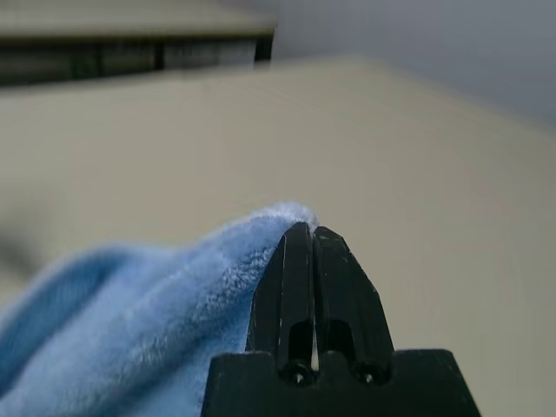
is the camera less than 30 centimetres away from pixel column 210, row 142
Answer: no
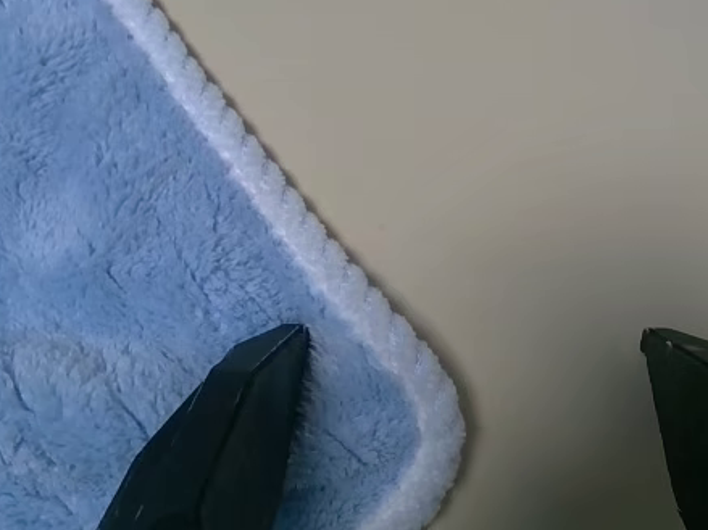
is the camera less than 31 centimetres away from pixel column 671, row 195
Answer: yes
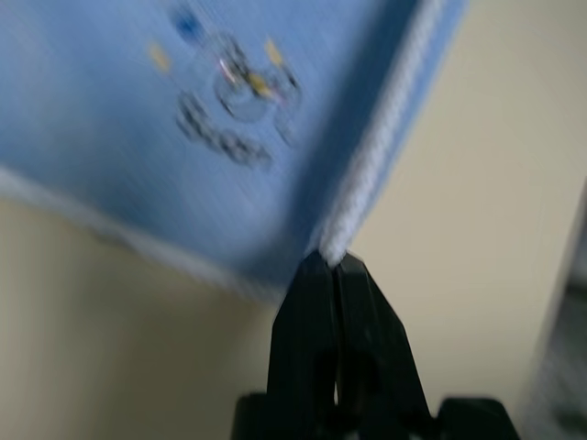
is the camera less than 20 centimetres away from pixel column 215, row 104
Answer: yes
